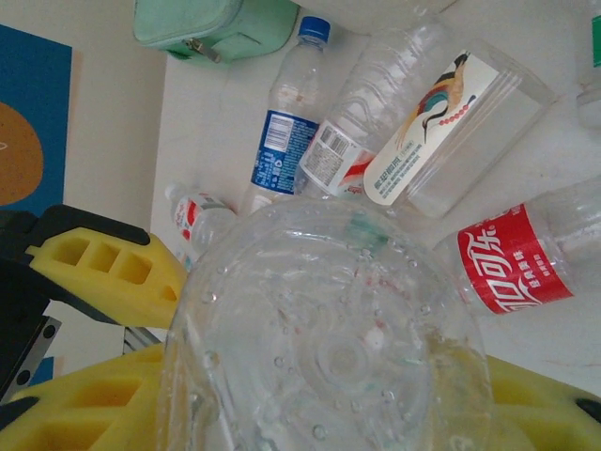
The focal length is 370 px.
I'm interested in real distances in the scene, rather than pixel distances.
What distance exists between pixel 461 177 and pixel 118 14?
0.663 metres

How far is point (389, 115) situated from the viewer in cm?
28.9

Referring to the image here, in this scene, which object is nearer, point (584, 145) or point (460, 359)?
point (460, 359)

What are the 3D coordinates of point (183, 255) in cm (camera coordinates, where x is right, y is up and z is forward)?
(-18.5, -4.7, 59.2)

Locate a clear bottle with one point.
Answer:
(329,348)

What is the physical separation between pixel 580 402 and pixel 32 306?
0.181m

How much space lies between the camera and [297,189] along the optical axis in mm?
346

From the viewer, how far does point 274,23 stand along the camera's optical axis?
407 millimetres

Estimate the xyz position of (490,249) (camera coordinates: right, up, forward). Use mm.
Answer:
(120, -15, 229)

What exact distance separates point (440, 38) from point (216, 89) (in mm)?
356

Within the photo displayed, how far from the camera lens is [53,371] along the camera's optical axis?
0.665 metres

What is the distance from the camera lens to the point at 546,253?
8.21 inches

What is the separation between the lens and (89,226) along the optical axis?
0.452ft

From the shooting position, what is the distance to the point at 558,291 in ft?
0.702

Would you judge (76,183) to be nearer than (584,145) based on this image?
No

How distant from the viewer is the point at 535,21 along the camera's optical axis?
26.4cm

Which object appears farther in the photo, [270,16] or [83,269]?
[270,16]

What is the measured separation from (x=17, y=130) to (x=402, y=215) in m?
0.602
